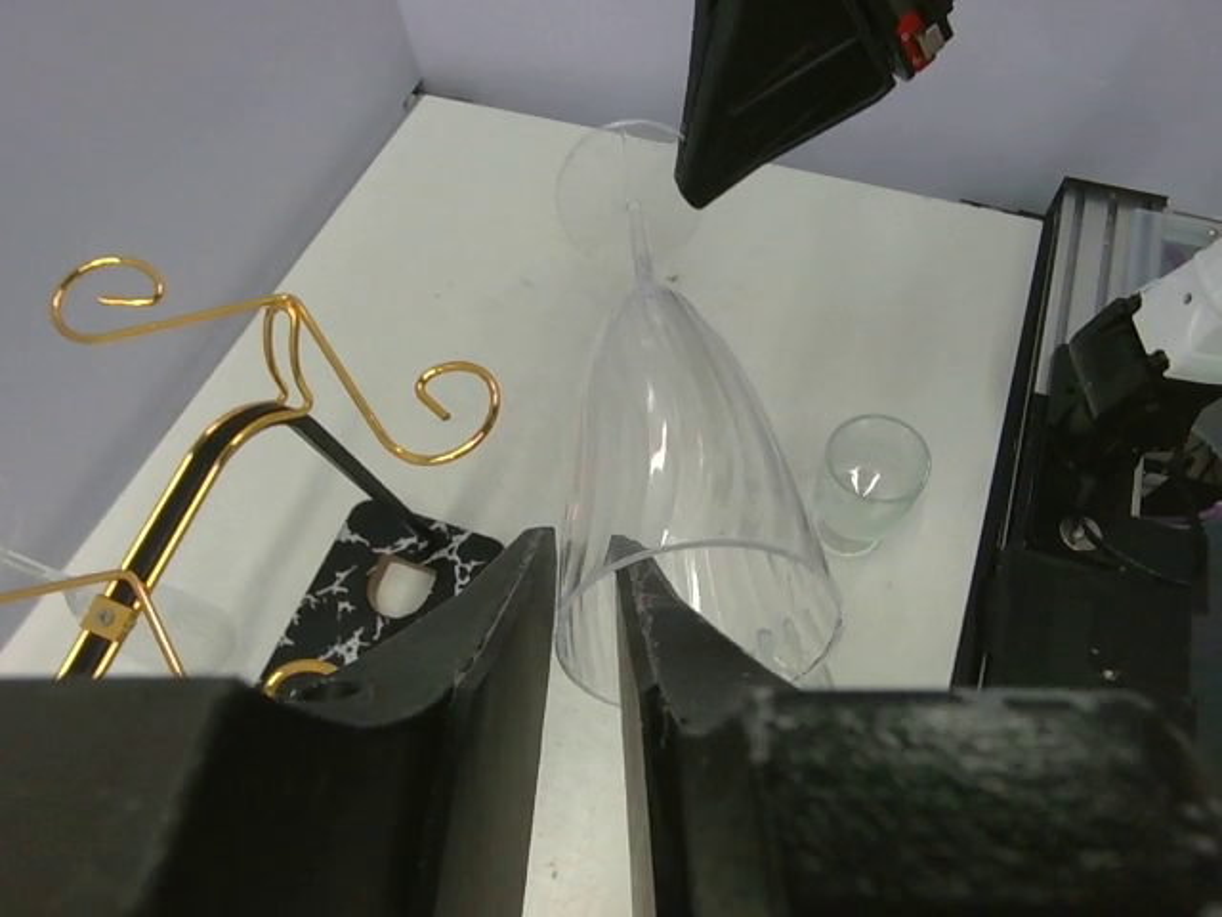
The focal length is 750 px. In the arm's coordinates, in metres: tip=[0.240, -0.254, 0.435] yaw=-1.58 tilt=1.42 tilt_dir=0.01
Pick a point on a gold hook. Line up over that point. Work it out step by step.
Gold hook: pixel (277, 304)
Going straight down, the gripper lands at: (656, 802)
Offset right in the image ≈ -0.171 m
Offset up in the image ≈ 0.187 m
Image right, in the arm's axes = (cos(yaw), sin(yaw)) = (cos(-1.58), sin(-1.58)) = (-0.009, -1.000)
Image up, in the arm's axes = (-sin(yaw), cos(yaw)) = (1.000, -0.009)
Move = offset right · image right + offset up · image up = -0.171 · (-0.009, -1.000) + 0.187 · (1.000, -0.009) = (0.189, 0.169) m
Target = tip + move = (0.240, -0.254) + (0.189, 0.169) = (0.429, -0.085) m
Length of the move = √(0.189² + 0.169²) = 0.254 m
Lined up already (within 0.02 m)? 0.254 ≥ 0.02, so no
